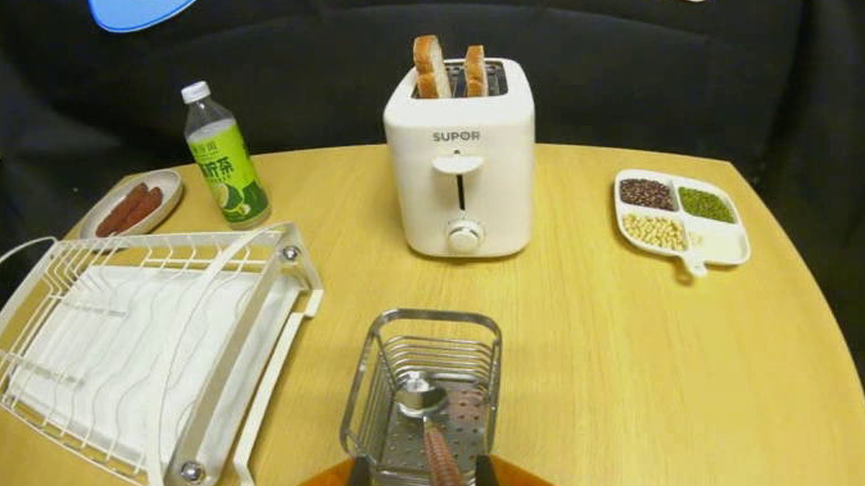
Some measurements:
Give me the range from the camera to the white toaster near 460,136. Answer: Approximately 297 mm.
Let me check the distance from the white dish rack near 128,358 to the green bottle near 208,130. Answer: Approximately 286 mm.
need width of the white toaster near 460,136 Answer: Approximately 116 mm.
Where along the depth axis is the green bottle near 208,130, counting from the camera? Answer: Approximately 374 mm.
